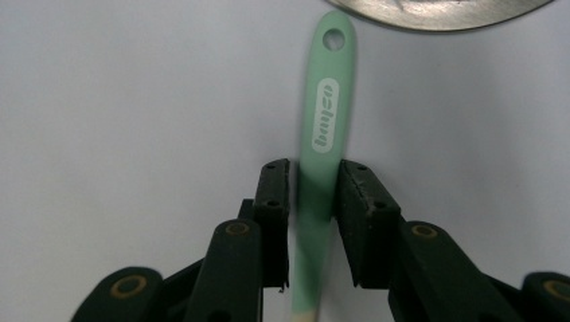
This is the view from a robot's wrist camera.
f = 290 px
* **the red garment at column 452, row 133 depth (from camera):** not found
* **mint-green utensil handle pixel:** column 326, row 121
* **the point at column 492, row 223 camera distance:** 11 centimetres
